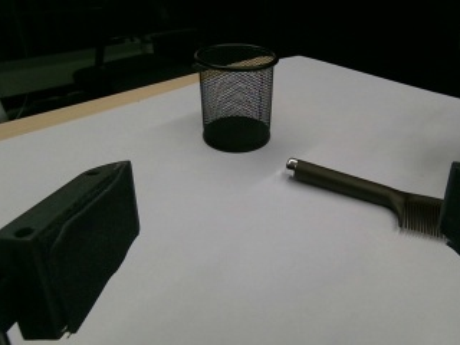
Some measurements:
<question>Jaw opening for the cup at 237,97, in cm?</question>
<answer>7.6 centimetres</answer>
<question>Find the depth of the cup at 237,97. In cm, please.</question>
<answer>32.0 centimetres</answer>
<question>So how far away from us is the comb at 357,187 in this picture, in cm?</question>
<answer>29.5 centimetres</answer>
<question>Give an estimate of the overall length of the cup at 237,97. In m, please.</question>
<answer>0.127 metres</answer>
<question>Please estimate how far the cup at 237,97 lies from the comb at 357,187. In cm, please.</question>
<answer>14.9 centimetres</answer>
